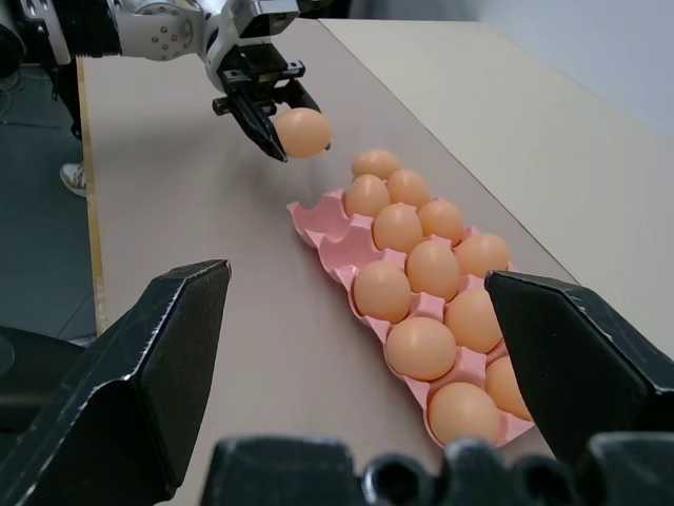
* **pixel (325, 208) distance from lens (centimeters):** 35.9
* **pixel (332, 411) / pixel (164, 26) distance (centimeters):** 34.4
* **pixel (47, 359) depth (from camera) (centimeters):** 40.3
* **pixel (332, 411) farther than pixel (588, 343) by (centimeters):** 19.2
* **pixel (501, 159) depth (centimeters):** 50.0
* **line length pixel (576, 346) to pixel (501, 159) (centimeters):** 47.8
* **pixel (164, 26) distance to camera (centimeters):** 36.1
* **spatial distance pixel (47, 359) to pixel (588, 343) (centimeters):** 47.0
